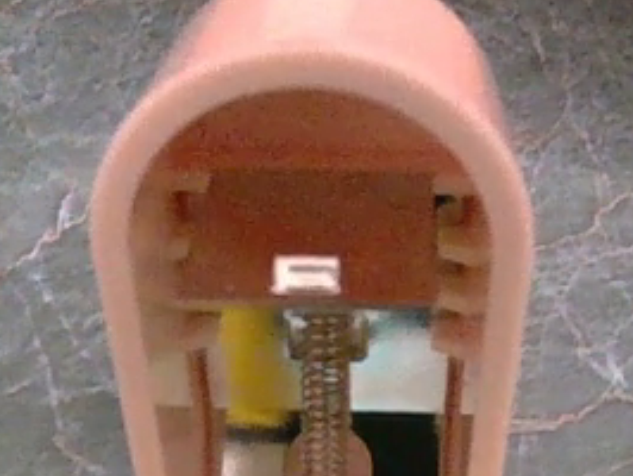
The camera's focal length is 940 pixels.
The pink stapler at (320,143) appears at a camera distance of 2.3 inches.
Going straight from the surface at (612,136) to the pink stapler at (320,143) covers 2.5 inches.
Seen from the camera, the surface at (612,136) lies at a depth of 4.4 inches.
In camera coordinates, the surface at (70,389) has a depth of 3.9 inches.
